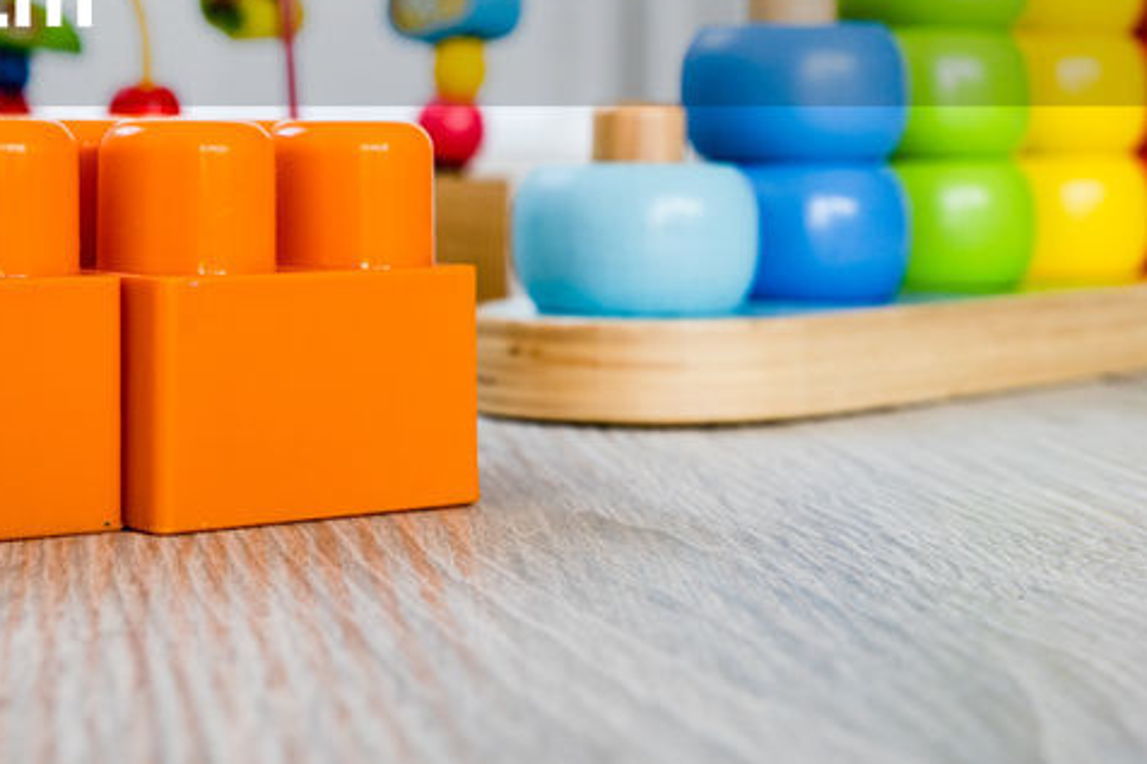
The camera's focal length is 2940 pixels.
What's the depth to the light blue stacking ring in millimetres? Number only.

590

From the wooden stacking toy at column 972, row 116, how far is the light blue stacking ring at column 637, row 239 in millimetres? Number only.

111

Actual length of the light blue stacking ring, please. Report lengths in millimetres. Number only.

49

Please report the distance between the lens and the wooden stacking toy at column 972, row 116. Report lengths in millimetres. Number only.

657

